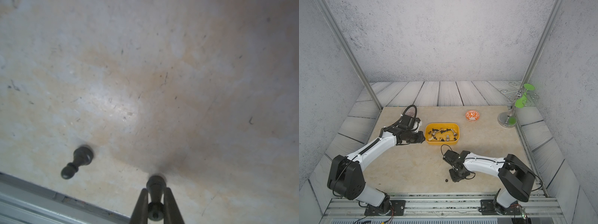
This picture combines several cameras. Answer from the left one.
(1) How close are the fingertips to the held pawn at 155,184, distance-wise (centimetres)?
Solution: 0.7
